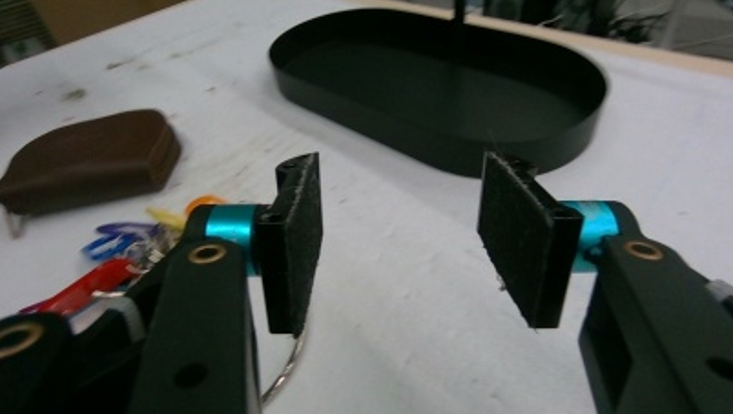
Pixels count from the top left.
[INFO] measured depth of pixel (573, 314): 18 centimeters
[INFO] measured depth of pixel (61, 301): 19 centimeters
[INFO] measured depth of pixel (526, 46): 32 centimeters
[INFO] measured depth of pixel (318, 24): 41 centimeters
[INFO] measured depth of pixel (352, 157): 28 centimeters
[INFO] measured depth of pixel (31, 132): 37 centimeters
